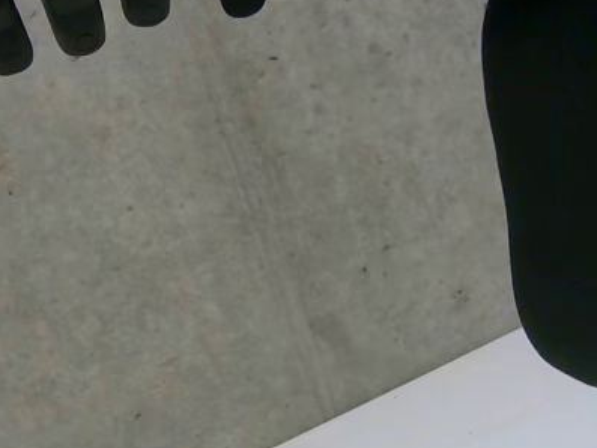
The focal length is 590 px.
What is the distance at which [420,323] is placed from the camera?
0.749 meters

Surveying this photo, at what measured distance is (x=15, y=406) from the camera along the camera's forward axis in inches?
22.99

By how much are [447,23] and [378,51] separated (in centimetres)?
10.5

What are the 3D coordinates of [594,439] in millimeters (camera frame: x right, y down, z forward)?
(250, 183, 508)

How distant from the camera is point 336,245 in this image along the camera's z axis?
0.711 m

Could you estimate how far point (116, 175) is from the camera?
0.626 m

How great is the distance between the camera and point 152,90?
0.639 m

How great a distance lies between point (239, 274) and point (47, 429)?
262 mm

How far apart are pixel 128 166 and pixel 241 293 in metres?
0.190

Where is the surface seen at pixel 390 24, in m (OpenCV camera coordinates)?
(0.111, -0.244, 0.732)

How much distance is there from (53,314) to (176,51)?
314mm

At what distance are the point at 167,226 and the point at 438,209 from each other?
0.339 metres

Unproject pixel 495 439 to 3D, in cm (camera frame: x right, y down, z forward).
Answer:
(18.3, 20.2, 55.7)

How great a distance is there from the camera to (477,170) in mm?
773

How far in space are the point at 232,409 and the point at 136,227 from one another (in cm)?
23.5

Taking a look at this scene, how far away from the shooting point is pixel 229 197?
668 mm

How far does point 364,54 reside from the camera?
0.722m

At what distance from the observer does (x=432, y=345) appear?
755 mm
